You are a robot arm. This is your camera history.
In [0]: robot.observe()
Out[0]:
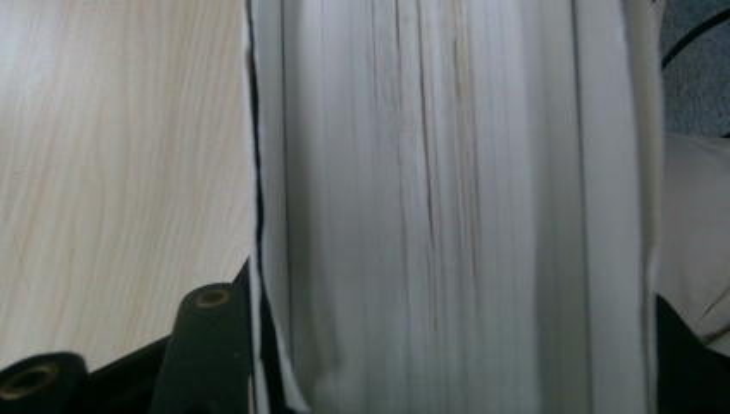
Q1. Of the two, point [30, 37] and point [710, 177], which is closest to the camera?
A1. Comparing point [30, 37] with point [710, 177], the nearer to the camera is point [30, 37].

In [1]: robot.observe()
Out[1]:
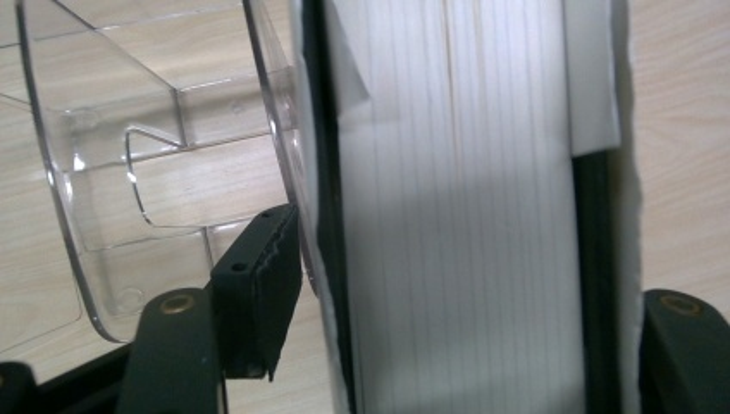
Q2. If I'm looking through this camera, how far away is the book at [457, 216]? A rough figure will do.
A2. Looking through the camera, the book at [457, 216] is about 6 centimeters away.

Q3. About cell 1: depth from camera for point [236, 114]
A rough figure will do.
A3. The z-distance from the camera to point [236, 114] is 26 centimeters.

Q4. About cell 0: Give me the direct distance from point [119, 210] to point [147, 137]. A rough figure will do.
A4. Point [147, 137] lies at a distance from point [119, 210] of about 6 centimeters.

